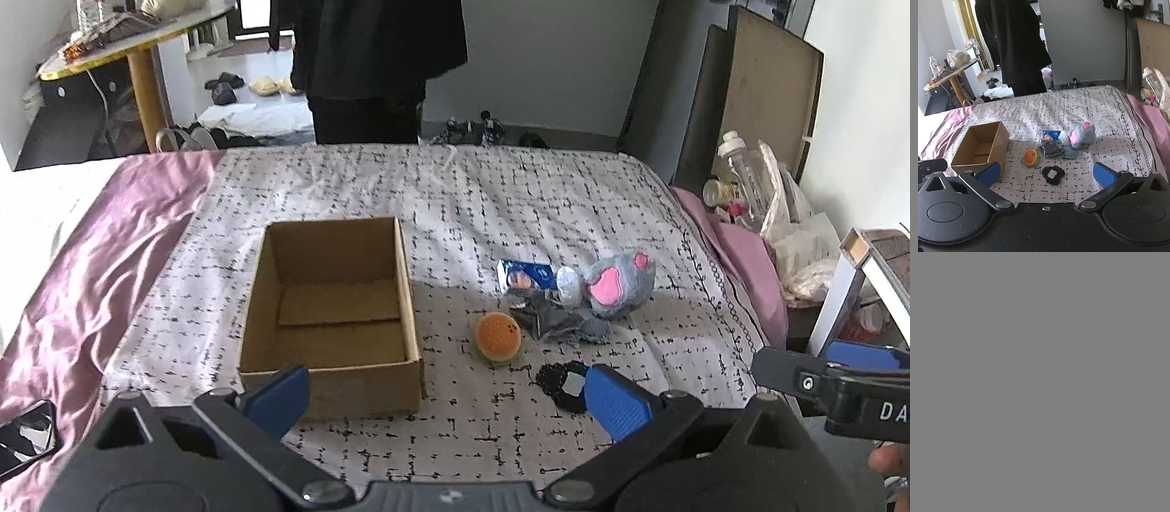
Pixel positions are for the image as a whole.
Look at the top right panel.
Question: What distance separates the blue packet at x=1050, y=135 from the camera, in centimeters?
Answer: approx. 52 centimeters

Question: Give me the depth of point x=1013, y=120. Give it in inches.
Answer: approx. 27 inches

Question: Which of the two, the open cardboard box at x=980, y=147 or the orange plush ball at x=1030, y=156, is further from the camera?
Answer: the open cardboard box

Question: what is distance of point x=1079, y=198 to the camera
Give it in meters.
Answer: approx. 0.34 meters

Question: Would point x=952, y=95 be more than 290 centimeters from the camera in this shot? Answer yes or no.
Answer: no

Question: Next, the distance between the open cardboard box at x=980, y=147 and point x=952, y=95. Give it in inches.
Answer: approx. 48 inches

